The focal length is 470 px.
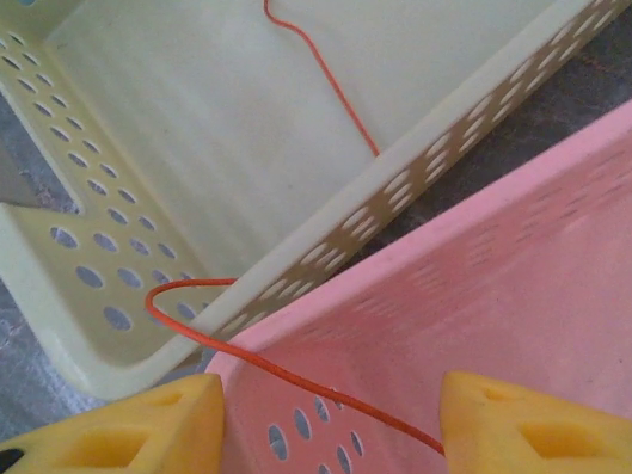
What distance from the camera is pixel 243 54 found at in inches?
7.89

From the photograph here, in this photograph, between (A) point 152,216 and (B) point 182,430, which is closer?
(B) point 182,430

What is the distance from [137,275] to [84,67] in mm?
134

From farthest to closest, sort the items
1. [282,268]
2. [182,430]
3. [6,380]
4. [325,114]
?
[6,380] → [325,114] → [282,268] → [182,430]

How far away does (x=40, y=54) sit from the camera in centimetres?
22.1

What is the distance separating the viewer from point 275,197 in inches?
7.36

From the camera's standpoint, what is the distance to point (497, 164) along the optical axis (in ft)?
0.550

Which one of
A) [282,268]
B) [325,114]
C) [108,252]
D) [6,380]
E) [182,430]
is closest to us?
[182,430]

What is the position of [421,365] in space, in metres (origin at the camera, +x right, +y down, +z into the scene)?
(0.036, 0.045, 0.162)

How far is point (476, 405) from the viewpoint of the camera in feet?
0.247

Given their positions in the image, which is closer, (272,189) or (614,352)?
(614,352)

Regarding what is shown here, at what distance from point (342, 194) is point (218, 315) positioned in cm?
3.6

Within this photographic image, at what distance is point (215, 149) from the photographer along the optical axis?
7.79 inches

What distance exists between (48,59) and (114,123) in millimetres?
52

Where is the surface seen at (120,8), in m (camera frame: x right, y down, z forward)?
(-0.095, -0.110, 0.223)

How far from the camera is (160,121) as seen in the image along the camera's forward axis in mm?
208

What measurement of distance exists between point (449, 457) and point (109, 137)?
0.192 m

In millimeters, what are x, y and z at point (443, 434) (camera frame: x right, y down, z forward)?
(26, 40, 94)

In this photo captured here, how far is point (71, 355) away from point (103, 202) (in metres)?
0.072

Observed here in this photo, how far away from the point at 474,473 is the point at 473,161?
120 mm

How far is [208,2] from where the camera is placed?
0.209 metres

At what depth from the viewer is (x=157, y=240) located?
174mm

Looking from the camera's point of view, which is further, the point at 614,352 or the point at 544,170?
the point at 614,352
